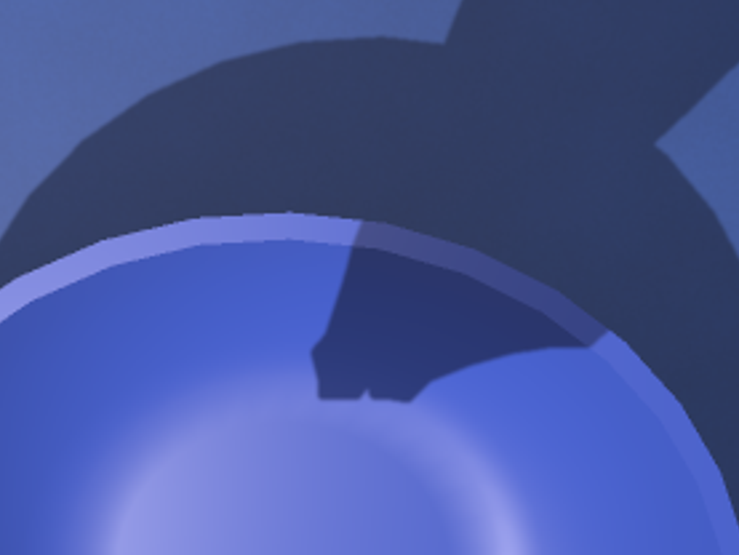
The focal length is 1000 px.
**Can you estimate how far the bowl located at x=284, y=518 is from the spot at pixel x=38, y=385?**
roughly 4.2 cm

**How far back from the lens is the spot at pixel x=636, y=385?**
roughly 11.9 cm

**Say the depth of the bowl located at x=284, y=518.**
roughly 14.7 cm

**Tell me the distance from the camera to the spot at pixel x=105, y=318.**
roughly 12.4 cm

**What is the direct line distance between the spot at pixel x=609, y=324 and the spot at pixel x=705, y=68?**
roughly 3.7 cm

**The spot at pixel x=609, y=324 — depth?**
roughly 14.7 cm

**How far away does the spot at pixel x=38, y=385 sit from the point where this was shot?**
roughly 12.9 cm

